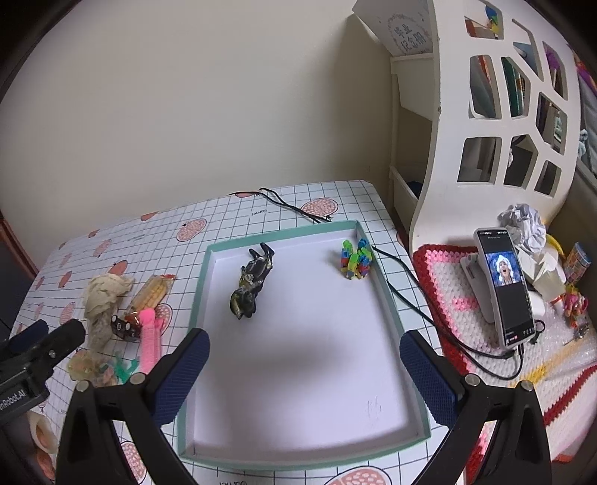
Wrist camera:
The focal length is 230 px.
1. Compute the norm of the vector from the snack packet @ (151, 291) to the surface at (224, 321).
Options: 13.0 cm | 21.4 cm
13.0 cm
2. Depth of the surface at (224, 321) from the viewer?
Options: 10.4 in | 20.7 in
10.4 in
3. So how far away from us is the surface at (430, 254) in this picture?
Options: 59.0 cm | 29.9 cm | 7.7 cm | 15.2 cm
29.9 cm
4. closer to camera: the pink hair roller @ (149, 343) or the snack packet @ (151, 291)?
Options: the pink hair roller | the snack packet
the pink hair roller
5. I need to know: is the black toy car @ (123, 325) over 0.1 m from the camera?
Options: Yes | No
Yes
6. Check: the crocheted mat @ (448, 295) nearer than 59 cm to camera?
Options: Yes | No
Yes
